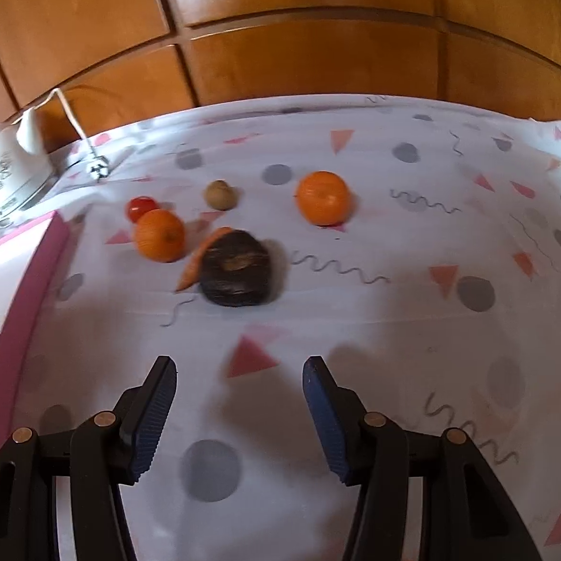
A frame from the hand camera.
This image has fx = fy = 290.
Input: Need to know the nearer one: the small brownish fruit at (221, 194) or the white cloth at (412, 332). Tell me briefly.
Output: It's the white cloth.
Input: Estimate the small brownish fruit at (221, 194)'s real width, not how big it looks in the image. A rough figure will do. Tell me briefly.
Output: Maybe 31 millimeters.
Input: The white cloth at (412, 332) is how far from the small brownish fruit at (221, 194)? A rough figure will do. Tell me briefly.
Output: Estimated: 178 millimeters.
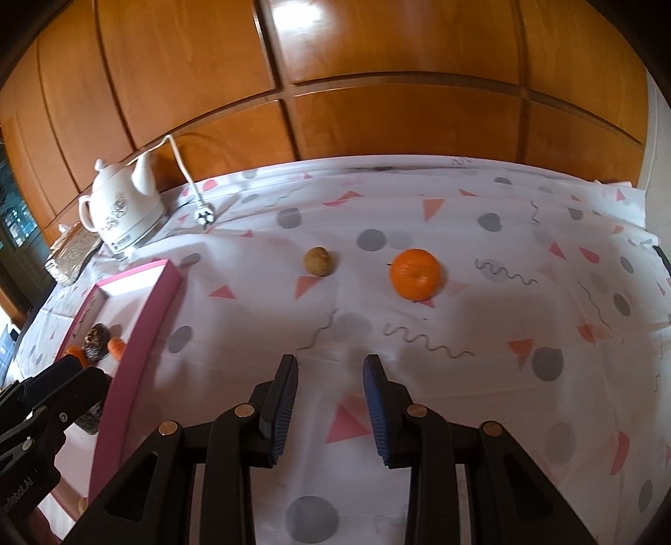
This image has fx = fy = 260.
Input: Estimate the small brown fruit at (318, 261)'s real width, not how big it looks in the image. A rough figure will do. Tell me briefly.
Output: Maybe 29 millimeters.
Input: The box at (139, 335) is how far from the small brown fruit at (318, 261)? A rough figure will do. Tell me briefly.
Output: Estimated: 183 millimeters.
